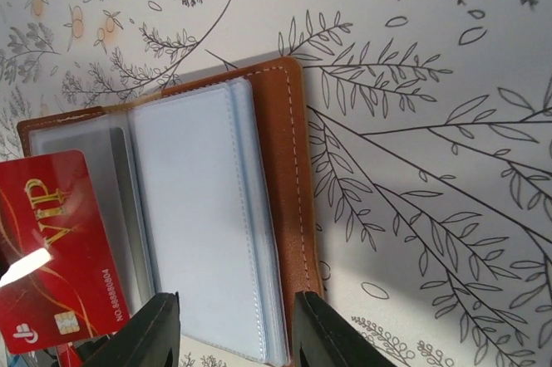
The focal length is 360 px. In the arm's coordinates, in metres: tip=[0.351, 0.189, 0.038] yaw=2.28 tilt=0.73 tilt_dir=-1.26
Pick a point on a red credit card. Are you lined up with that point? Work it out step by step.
Red credit card: pixel (20, 202)
Going straight down, the gripper lands at: (294, 277)
Offset right in the picture ≈ -0.094 m
Offset up in the picture ≈ 0.020 m
Picture right, in the arm's axes = (cos(yaw), sin(yaw)) = (cos(2.28), sin(2.28)) = (-0.651, 0.759)
Picture up, in the arm's axes = (-sin(yaw), cos(yaw)) = (-0.759, -0.651)
Move = offset right × picture right + offset up × picture up = -0.094 × (-0.651, 0.759) + 0.020 × (-0.759, -0.651) = (0.046, -0.084) m
Target = tip + move = (0.351, 0.189) + (0.046, -0.084) = (0.397, 0.105) m
Length of the move = √(0.046² + (-0.084)²) = 0.096 m
Lined up (within 0.02 m)? 0.096 ≥ 0.02, so no
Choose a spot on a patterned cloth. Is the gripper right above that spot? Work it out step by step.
Patterned cloth: pixel (443, 64)
Going straight down, the gripper lands at: (294, 277)
Offset right in the picture ≈ 0.038 m
Offset up in the picture ≈ 0.062 m
Picture right, in the arm's axes = (cos(yaw), sin(yaw)) = (cos(2.28), sin(2.28)) = (-0.651, 0.759)
Picture up, in the arm's axes = (-sin(yaw), cos(yaw)) = (-0.759, -0.651)
Move = offset right × picture right + offset up × picture up = 0.038 × (-0.651, 0.759) + 0.062 × (-0.759, -0.651) = (-0.072, -0.012) m
Target = tip + move = (0.351, 0.189) + (-0.072, -0.012) = (0.279, 0.177) m
Length of the move = √((-0.072)² + (-0.012)²) = 0.073 m
Lined up (within 0.02 m)? 0.073 ≥ 0.02, so no
